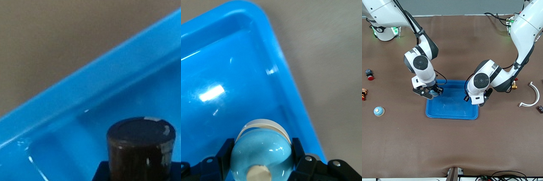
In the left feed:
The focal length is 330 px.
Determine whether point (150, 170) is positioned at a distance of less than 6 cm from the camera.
no

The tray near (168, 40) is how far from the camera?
about 13.0 cm

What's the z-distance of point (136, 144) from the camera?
about 13.6 cm

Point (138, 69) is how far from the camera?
about 13.9 cm

